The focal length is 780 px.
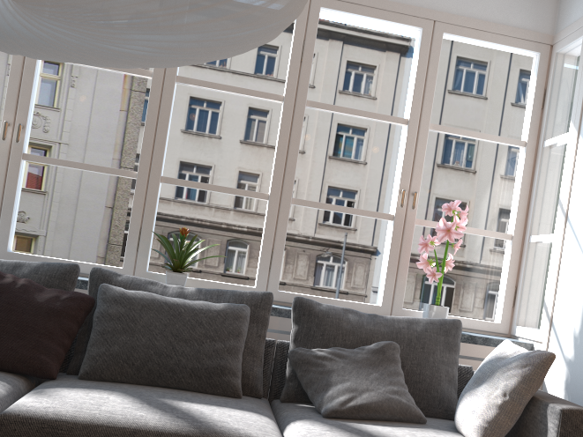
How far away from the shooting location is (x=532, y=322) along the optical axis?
1098 inches

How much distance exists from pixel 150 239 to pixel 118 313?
86cm

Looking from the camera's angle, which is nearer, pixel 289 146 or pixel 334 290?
pixel 289 146

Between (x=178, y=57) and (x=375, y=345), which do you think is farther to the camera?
(x=375, y=345)

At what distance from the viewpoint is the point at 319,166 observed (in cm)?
5843

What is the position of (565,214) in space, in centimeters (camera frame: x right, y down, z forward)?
(137, -2, 382)

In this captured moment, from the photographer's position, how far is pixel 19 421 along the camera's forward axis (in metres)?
2.52

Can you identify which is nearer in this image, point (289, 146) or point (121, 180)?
point (289, 146)

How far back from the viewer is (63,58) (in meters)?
2.11

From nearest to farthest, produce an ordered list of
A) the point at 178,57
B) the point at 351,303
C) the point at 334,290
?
the point at 178,57 < the point at 351,303 < the point at 334,290

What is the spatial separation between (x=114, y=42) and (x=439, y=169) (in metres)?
53.4

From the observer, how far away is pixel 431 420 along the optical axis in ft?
10.9

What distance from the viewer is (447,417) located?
11.4 feet

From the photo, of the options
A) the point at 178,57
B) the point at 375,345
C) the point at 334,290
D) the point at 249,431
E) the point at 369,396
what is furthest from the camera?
the point at 334,290

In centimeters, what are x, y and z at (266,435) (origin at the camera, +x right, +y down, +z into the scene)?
(-9, 75, 267)

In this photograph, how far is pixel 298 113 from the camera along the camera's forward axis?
4209 mm

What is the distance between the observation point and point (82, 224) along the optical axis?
58955mm

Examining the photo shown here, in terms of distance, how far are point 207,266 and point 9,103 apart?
5518 centimetres

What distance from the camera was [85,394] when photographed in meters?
2.85

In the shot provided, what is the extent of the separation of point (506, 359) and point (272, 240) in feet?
5.00

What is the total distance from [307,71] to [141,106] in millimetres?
56767

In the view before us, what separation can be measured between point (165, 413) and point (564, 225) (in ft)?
7.24

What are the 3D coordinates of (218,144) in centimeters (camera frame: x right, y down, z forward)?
(-547, -557, 5974)
